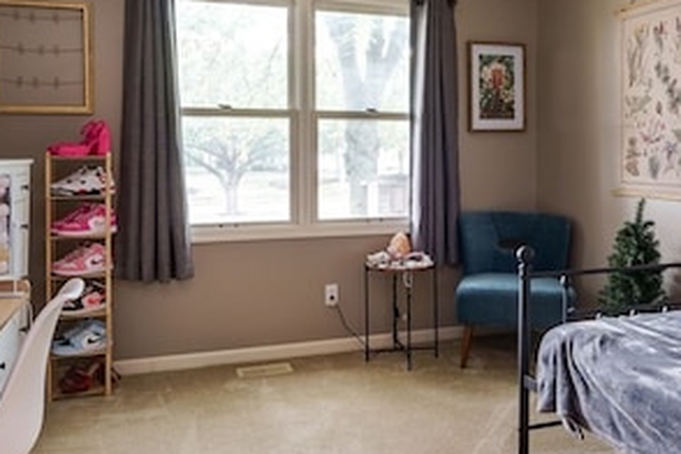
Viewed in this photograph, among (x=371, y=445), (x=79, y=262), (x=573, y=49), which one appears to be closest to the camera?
(x=371, y=445)

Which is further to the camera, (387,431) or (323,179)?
(323,179)

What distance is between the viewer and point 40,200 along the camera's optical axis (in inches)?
137

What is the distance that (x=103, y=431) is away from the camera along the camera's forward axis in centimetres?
303

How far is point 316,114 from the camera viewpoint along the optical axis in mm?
3940

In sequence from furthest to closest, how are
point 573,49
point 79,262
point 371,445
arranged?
point 573,49, point 79,262, point 371,445

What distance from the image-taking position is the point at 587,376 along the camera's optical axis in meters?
2.29

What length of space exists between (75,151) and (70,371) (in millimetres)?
1128

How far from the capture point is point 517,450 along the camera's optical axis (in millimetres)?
2710

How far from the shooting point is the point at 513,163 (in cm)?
437

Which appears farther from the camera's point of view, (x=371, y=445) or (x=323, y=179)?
(x=323, y=179)

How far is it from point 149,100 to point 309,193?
3.52 ft

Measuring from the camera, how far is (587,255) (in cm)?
397

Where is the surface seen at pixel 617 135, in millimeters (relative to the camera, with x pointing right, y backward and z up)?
(1608, -3605, 537)

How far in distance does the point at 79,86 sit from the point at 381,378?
7.45 ft

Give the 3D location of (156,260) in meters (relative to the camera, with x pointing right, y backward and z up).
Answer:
(-0.99, -3.62, -0.16)

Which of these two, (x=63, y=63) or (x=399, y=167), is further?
(x=399, y=167)

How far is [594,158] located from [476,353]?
1403 mm

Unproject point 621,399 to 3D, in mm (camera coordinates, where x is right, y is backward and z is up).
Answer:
(910, -2089, -546)

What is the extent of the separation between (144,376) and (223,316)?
0.52m

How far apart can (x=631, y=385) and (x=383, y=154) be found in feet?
7.85

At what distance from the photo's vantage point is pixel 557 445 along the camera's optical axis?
2.76 meters

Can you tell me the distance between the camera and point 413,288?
13.8ft
